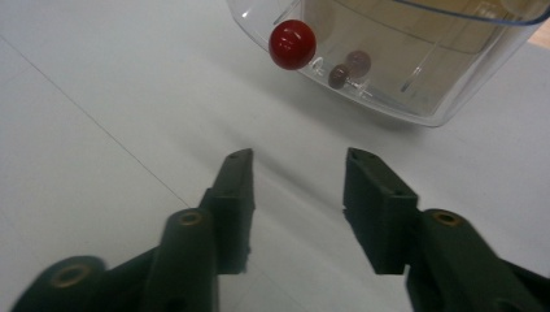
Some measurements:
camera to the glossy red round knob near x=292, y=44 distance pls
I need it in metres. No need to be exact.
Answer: 0.10
